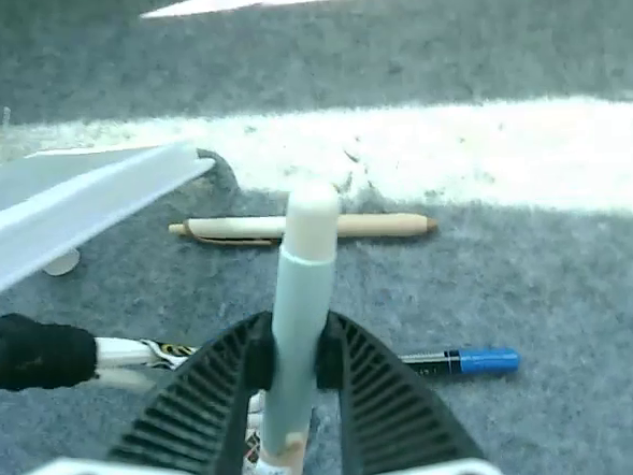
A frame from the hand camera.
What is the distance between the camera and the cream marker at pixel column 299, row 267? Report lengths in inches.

Estimated at 4.2 in.

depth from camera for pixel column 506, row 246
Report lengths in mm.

Its depth is about 231 mm.

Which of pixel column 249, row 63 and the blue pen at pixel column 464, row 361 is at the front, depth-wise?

The blue pen at pixel column 464, row 361, it seems.

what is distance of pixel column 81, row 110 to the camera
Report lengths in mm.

The depth is 308 mm.

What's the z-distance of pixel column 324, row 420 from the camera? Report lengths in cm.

23.7 cm, roughly.

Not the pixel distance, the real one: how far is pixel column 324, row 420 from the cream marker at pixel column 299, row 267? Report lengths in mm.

roughly 154 mm

